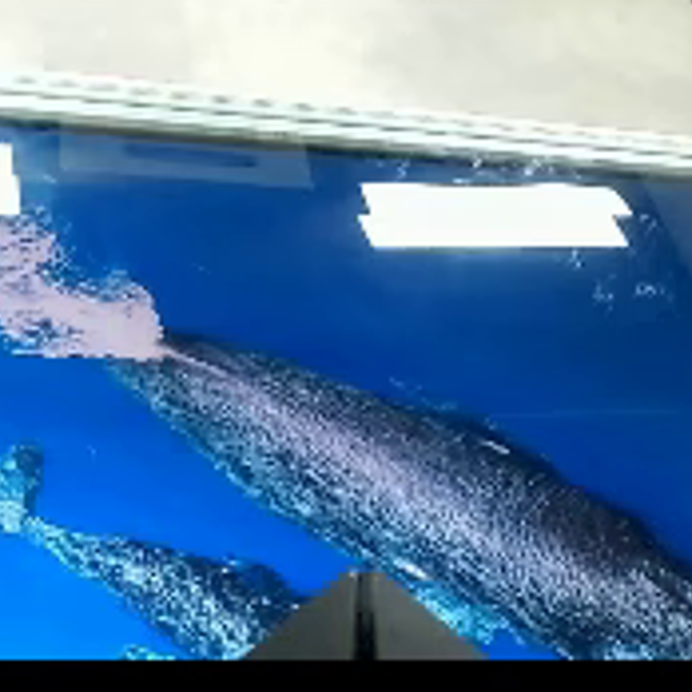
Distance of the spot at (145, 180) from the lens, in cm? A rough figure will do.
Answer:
76 centimetres
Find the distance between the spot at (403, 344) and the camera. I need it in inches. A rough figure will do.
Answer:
29 inches
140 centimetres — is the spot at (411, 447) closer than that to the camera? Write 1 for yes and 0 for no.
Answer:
1
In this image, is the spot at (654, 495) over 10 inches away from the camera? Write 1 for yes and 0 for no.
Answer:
1
